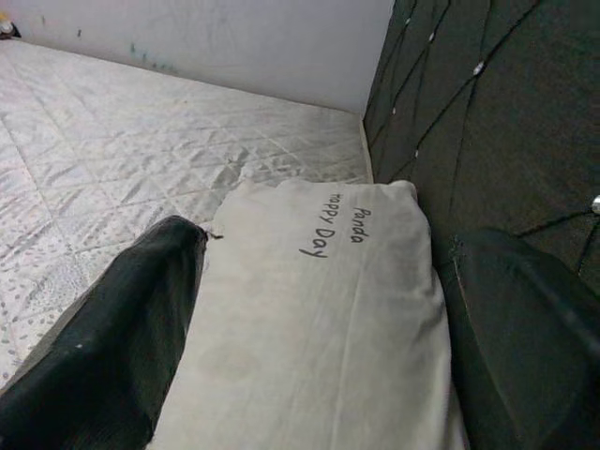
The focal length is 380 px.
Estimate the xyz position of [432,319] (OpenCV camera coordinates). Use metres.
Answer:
(0.140, 0.104, 0.407)

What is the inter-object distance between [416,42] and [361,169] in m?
0.327

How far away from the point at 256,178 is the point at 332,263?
19.97 inches

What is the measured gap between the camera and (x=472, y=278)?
0.093 metres

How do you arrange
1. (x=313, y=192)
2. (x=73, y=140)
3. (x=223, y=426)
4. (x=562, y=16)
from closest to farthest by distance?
(x=223, y=426) < (x=562, y=16) < (x=313, y=192) < (x=73, y=140)

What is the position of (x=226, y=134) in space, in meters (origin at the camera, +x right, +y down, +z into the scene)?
(-0.209, -0.243, 1.047)

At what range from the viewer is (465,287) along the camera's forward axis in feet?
0.320

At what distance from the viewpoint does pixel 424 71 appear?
0.733 m

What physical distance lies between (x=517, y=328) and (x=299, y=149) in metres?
1.002

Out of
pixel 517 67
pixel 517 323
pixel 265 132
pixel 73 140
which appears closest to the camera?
pixel 517 323

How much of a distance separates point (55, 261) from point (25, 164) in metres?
0.315

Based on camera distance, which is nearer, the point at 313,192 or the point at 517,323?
the point at 517,323

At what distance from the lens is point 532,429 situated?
71 mm

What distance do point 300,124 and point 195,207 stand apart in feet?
1.851

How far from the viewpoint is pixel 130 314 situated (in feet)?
0.198

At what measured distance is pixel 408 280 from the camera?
17.08 inches

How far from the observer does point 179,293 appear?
8.1 cm

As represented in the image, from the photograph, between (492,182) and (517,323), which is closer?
(517,323)

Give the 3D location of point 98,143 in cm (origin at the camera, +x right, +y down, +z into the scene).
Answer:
(-47.4, -18.4, 88.1)

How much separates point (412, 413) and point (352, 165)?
787 mm

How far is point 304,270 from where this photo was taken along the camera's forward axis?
40.8 cm

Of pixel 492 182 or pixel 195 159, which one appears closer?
pixel 492 182

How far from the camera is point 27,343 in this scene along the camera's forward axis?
0.467m
